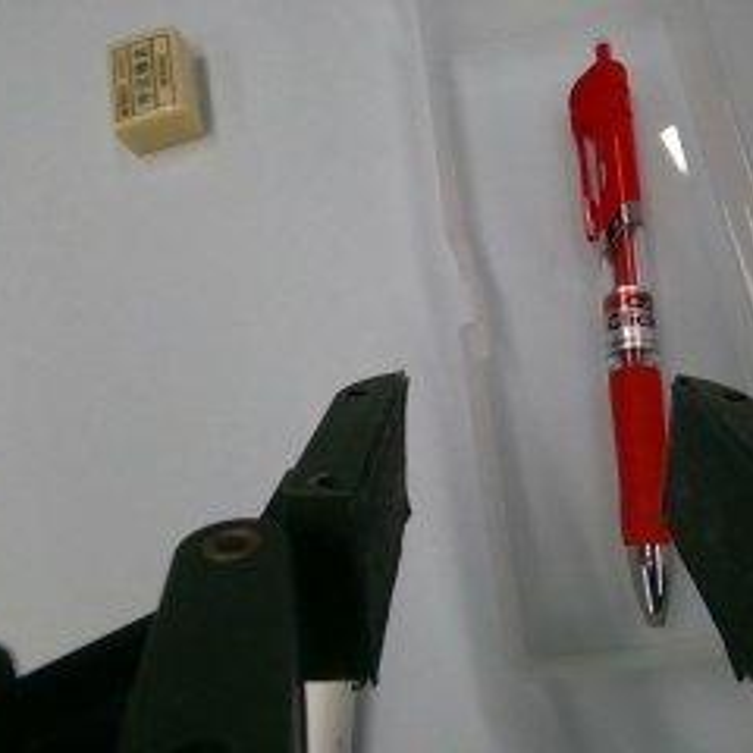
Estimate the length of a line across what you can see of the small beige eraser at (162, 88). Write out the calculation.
Physical size ≈ 2.5 cm
Endpoints: (112, 102), (197, 79)
Size in the image = √((197 - 112)² + (102 - 79)²) = 88 px
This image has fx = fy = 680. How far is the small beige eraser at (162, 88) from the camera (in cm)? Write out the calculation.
Depth = focal length · physical size / size in the image = 680 · 2.5 / 88 = 19.3 cm
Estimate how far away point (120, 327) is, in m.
0.185
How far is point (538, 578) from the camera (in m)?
0.150
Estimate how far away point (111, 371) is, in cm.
18.1
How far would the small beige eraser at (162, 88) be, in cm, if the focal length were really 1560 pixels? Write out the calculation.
Depth = focal length · physical size / size in the image = 1560 · 2.5 / 88 = 44.3 cm
